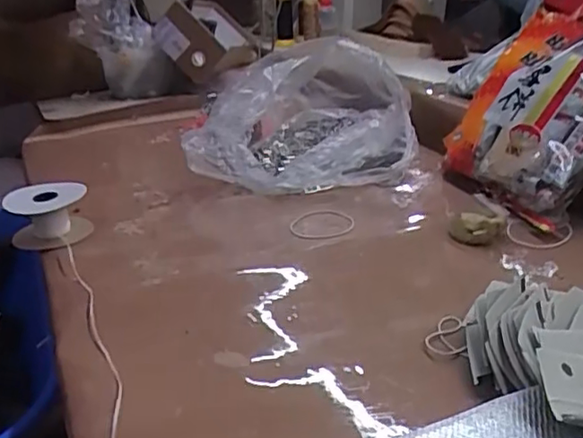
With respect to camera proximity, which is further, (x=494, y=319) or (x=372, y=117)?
(x=372, y=117)

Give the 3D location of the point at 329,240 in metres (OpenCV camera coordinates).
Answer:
(0.045, 0.026, 0.730)

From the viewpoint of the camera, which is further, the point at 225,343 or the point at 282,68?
the point at 282,68

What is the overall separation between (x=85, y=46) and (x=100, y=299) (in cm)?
87.9

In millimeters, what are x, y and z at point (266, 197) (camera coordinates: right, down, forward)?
(-33, -30, 840)

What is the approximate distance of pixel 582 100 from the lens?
70.0cm

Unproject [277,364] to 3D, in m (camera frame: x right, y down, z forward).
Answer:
(-0.011, 0.119, 0.506)

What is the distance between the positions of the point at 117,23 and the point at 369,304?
989 mm

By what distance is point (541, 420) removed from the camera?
402 mm

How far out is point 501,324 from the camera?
0.468 m

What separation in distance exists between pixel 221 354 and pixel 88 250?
27.0 cm

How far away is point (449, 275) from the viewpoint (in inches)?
26.04

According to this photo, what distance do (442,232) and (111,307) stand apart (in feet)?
1.197

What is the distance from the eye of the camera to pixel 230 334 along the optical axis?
0.537 meters

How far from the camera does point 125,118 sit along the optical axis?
118.1 centimetres

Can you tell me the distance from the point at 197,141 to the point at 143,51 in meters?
0.509

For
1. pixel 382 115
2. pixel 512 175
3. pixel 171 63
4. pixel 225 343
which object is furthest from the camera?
pixel 171 63

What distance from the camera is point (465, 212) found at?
695mm

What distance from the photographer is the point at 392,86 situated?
895 millimetres

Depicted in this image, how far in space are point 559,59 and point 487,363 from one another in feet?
1.411

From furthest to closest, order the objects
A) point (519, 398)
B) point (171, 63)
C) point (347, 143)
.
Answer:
point (171, 63), point (347, 143), point (519, 398)

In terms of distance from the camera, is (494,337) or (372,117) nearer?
(494,337)

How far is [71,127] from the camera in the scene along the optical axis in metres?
1.186
